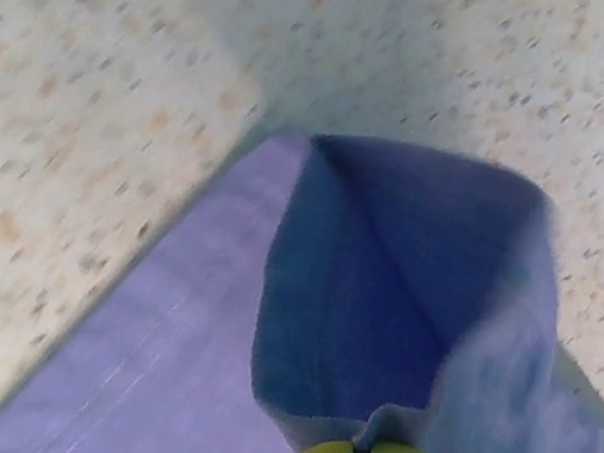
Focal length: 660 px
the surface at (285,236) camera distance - 7.1 in.
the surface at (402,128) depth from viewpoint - 7.5 in.
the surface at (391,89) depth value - 7.4 in.
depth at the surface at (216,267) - 7.0 in.
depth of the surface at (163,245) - 6.8 in.
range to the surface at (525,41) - 7.9 in.
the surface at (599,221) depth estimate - 8.7 in.
